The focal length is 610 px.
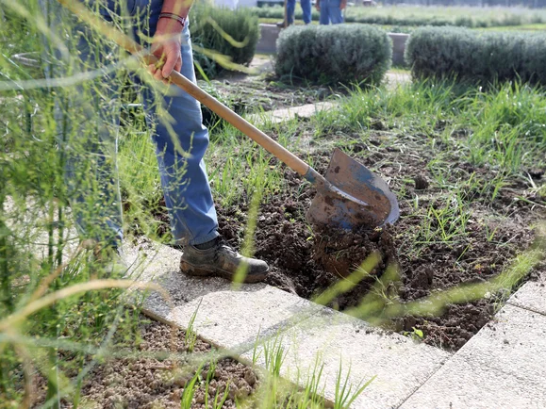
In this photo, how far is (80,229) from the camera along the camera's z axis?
1272mm

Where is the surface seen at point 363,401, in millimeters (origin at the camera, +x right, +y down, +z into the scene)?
(250, 545, 1690)

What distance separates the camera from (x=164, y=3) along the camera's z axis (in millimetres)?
2232

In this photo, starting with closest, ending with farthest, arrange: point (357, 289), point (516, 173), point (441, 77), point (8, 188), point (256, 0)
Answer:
point (8, 188) → point (357, 289) → point (516, 173) → point (441, 77) → point (256, 0)

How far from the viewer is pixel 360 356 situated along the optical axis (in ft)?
6.31

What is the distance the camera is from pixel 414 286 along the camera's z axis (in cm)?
245

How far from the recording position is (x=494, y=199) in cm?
325

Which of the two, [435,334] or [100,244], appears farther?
[435,334]

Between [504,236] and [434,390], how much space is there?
4.22 feet

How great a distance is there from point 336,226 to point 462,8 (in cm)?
2755

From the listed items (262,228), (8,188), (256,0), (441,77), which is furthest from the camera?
(256,0)

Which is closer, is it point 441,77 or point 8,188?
point 8,188

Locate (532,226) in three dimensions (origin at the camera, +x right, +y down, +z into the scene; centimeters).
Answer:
(125, 11, 294)

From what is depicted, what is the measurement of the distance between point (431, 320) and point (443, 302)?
132 millimetres

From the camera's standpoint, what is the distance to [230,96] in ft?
16.4

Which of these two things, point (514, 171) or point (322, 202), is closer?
point (322, 202)

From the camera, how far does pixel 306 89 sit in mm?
6535

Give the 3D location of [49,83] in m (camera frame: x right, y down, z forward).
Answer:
(-0.41, -0.22, 1.12)

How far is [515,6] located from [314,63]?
2735cm

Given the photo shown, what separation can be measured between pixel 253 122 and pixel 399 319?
2346mm

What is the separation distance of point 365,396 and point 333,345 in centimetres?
28

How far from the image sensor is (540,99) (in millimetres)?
4754

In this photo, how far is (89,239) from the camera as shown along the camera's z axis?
3.99ft
